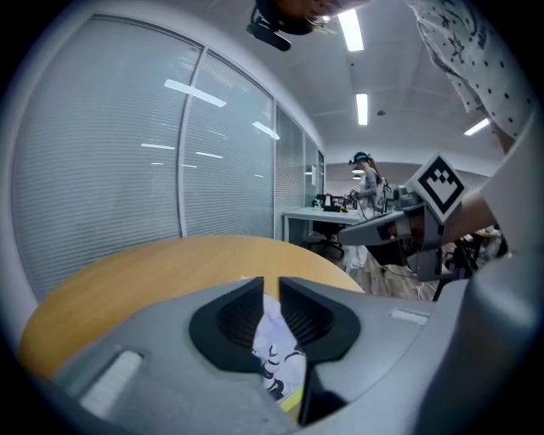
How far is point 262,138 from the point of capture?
4.405 ft

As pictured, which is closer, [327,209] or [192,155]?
[192,155]

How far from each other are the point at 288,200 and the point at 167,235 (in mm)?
1652

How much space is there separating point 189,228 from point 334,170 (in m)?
4.729

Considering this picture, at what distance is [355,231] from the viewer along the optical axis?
16.7cm

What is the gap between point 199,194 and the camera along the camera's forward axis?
0.841 m

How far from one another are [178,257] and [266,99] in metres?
1.910

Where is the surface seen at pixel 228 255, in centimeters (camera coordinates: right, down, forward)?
(-18.0, 16.7, 50.3)

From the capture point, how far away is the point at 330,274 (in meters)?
0.357

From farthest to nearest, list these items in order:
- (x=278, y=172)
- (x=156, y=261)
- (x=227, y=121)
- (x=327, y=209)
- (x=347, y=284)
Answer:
(x=327, y=209) > (x=278, y=172) > (x=227, y=121) > (x=156, y=261) > (x=347, y=284)

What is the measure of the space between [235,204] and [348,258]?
1.447 metres

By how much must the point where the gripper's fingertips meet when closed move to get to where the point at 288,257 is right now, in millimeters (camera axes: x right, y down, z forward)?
(60, 114, 382)

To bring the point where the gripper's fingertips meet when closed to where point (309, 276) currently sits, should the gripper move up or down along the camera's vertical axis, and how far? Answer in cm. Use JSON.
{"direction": "down", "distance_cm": 13.3}

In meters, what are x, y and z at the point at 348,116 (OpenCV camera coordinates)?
(2.340, -3.015, 2.973)

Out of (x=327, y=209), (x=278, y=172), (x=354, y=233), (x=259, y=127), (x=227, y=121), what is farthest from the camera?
(x=327, y=209)

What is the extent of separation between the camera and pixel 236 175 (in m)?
1.112

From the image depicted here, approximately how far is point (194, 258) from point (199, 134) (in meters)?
0.850

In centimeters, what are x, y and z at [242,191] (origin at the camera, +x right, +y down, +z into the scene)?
(-27.5, -22.7, 119.1)

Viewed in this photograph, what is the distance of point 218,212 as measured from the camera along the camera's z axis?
99.7 centimetres

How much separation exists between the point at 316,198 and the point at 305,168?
0.676m

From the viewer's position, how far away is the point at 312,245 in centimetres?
247.7

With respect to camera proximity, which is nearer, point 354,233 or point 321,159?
point 354,233

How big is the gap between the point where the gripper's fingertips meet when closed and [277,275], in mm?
288

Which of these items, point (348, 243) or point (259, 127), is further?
point (259, 127)

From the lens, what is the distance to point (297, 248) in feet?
1.873

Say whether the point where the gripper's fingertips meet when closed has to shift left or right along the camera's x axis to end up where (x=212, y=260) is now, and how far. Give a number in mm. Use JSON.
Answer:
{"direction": "left", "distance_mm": 239}

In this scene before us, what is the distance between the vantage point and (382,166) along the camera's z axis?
3.366 meters
